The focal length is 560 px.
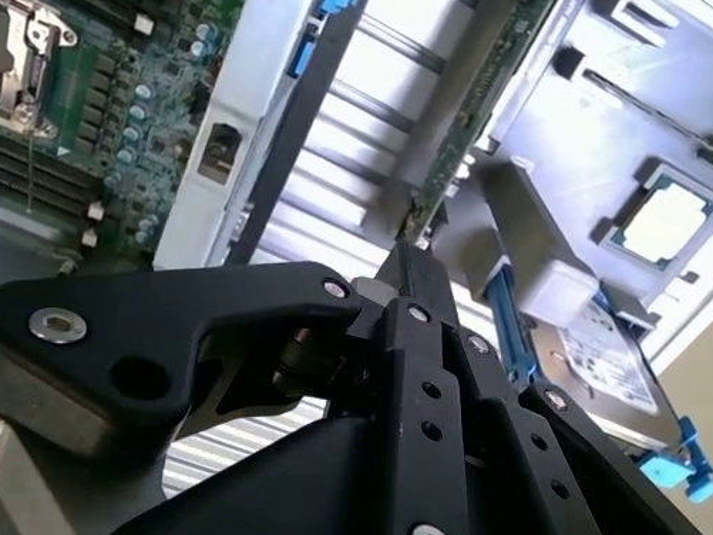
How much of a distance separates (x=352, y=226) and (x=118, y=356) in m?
0.32

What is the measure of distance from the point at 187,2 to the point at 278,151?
0.291 feet

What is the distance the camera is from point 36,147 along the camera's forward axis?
34.3 centimetres

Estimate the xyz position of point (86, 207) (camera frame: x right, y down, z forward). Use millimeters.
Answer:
(-167, -37, 359)

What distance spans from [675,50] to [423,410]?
322 mm

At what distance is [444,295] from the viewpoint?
141mm

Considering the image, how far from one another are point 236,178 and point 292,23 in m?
0.05

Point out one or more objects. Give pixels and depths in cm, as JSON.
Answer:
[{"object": "thin strip", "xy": [484, 103], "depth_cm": 27.5}]

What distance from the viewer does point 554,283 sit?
235 mm

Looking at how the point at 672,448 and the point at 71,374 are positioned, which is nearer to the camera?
the point at 71,374

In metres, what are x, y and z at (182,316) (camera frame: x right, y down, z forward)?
(-0.025, 0.007, 0.084)

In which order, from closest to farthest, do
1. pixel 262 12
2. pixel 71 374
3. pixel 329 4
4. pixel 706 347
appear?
pixel 71 374, pixel 262 12, pixel 329 4, pixel 706 347

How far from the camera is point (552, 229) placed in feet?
0.87

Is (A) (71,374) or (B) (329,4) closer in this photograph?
(A) (71,374)

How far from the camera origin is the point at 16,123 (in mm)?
335

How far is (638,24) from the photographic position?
0.29 metres

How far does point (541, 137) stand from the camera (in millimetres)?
341

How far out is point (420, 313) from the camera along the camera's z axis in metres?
0.12
